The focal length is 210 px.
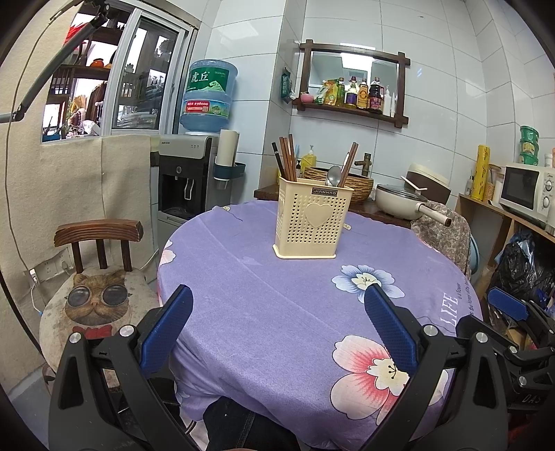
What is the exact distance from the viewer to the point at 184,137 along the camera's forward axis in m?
0.869

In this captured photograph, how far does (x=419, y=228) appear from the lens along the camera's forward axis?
85.4cm

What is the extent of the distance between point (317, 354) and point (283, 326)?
5.8 centimetres

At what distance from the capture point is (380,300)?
9.0cm

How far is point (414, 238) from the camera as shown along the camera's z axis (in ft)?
1.954

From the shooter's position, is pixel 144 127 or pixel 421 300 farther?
pixel 144 127

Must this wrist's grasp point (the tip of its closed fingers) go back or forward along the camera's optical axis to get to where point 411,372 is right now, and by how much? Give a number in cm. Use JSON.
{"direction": "back", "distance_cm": 7.9}

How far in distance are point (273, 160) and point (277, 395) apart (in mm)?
1202

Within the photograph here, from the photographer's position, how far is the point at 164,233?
1.063 metres

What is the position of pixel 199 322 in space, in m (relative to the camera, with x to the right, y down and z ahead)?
(-0.097, 0.121, 0.232)

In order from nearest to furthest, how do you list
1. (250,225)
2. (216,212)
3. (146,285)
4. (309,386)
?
(309,386) < (146,285) < (250,225) < (216,212)

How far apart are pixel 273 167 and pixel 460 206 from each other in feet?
4.381

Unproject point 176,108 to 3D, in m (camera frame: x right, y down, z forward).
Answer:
(-0.581, -0.662, 0.995)

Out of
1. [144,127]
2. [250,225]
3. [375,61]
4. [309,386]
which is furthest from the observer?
[375,61]

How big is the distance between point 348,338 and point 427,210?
2.610 ft

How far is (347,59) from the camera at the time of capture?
1088mm

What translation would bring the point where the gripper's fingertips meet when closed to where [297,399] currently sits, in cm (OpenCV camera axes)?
(1.9, 13.2, 2.1)

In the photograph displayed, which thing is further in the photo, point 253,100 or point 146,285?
point 253,100

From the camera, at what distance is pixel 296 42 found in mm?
1063

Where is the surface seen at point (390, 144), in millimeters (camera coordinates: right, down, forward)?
(739, -520, 1184)

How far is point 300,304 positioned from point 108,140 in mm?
973

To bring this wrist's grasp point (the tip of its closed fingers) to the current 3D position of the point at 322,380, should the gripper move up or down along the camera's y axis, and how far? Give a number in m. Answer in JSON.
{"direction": "down", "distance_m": 0.126}

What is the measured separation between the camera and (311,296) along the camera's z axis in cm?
31.5

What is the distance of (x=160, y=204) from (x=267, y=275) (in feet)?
3.047

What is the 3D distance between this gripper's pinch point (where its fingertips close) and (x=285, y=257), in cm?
29.6

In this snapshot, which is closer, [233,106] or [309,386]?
[309,386]

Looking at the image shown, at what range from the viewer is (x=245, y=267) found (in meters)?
0.371
